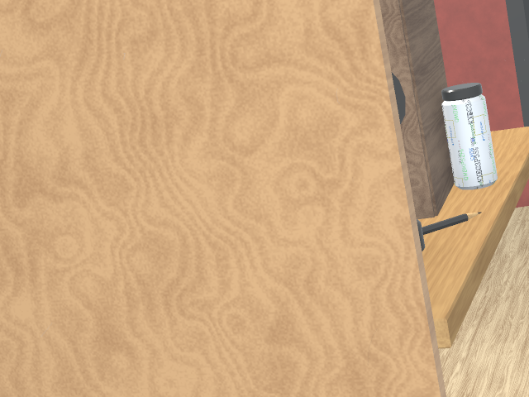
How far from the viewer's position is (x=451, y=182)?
1573 millimetres

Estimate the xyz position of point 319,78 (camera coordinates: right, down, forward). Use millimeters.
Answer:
(45, -98, 892)

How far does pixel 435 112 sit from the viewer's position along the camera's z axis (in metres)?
1.509

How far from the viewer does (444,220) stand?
1.355 m

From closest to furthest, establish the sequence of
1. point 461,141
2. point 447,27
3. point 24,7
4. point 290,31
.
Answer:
1. point 290,31
2. point 24,7
3. point 461,141
4. point 447,27

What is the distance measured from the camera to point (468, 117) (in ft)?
4.937

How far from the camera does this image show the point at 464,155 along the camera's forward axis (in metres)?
1.519

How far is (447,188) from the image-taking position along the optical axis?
5.019ft

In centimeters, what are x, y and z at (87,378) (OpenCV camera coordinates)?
(-16.8, 17.0, 104.0)

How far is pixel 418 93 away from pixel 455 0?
2988 millimetres

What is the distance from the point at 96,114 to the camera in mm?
967

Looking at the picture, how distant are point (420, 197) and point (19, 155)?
594mm

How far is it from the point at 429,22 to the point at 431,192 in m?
0.281

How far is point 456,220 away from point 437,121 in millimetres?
210

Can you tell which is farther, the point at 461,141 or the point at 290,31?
the point at 461,141

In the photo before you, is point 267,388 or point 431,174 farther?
point 431,174

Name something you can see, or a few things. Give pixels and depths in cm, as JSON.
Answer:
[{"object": "jar", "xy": [469, 136], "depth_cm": 151.1}]

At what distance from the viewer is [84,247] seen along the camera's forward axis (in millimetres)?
1005
